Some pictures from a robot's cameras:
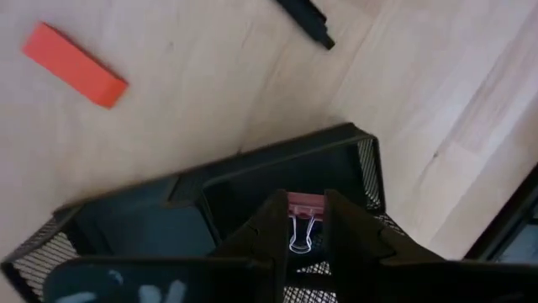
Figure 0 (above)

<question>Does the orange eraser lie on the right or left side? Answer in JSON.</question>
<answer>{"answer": "left"}</answer>
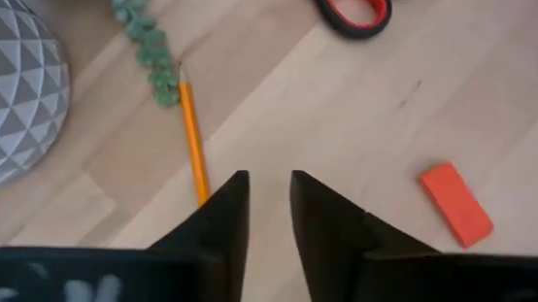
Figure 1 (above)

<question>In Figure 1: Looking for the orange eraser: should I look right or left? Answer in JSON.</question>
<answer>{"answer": "right"}</answer>
